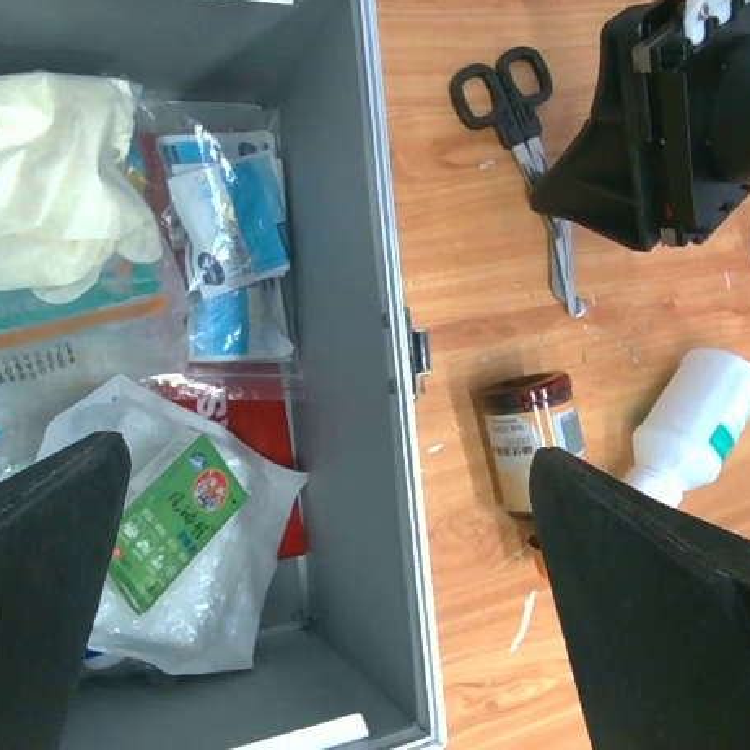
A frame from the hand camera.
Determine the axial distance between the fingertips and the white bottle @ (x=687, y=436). In the gripper's forward direction, the gap from the tips to the white bottle @ (x=687, y=436) measures 0.13 m.
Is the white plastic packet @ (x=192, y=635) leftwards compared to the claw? yes
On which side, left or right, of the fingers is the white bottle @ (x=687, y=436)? Horizontally, the white bottle @ (x=687, y=436) is offset from the gripper to the right.
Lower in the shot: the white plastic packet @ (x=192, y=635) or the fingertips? In the shot, the white plastic packet @ (x=192, y=635) appears lower than the fingertips.
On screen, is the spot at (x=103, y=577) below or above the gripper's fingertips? The spot at (x=103, y=577) appears below the gripper's fingertips in the 2D image.
